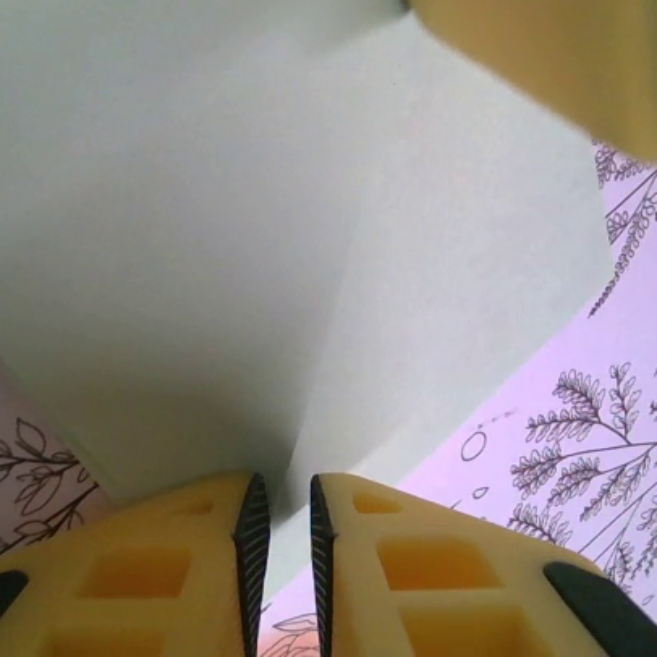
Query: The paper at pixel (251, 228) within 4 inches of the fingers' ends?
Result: yes
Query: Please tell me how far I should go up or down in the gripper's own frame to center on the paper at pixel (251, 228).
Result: 1.6 inches up
